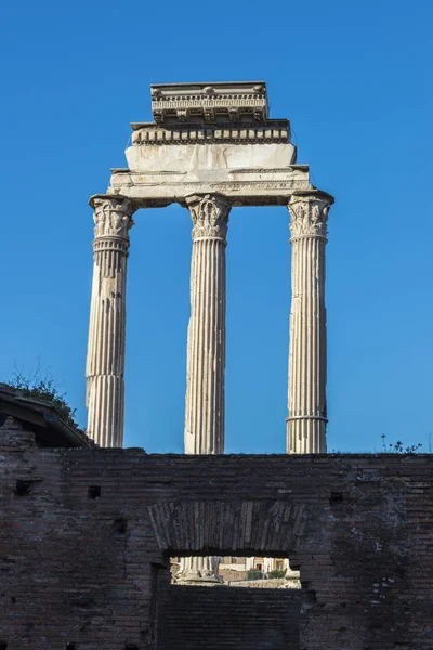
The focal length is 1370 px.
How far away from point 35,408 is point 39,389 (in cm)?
252

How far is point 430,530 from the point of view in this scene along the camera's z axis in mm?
14695

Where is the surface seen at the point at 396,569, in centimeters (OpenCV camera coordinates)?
(191, 259, 1459)

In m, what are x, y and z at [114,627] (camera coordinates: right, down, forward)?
(-1.10, 3.25, 14.73)

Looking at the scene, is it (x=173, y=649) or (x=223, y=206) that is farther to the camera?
(x=223, y=206)

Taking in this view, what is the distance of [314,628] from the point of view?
14.6 meters

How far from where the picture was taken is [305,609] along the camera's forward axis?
1465cm

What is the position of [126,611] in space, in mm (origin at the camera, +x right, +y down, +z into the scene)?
(-972, 3078, 14766)

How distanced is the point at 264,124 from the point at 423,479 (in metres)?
14.0

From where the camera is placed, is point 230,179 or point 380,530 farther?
point 230,179

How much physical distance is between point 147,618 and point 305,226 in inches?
527

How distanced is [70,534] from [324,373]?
1156 centimetres

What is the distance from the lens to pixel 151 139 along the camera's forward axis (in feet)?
91.7

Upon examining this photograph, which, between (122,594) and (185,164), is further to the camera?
(185,164)

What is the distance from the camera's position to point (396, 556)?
14.6 meters

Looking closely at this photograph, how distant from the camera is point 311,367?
25.9 m

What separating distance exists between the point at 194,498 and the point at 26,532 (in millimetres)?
1914

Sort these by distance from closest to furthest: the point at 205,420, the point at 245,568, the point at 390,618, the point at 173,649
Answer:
the point at 390,618 < the point at 173,649 < the point at 205,420 < the point at 245,568

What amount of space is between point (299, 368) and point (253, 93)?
5.57 meters

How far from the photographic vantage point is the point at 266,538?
1488cm

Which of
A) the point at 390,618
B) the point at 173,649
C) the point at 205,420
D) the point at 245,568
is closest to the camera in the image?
the point at 390,618

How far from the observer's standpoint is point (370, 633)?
14430mm

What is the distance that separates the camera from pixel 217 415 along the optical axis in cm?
2591
